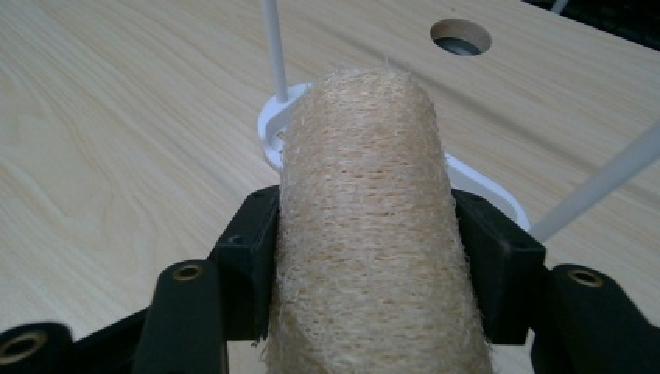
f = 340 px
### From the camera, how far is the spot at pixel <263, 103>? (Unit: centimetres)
23.2 cm

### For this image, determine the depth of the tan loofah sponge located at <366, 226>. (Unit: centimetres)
6.8 cm

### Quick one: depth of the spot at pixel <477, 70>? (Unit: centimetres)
25.4 cm

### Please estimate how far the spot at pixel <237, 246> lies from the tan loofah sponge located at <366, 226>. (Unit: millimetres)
26 mm

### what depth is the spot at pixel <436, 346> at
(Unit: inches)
2.3 in

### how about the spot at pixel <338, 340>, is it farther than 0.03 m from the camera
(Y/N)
Y

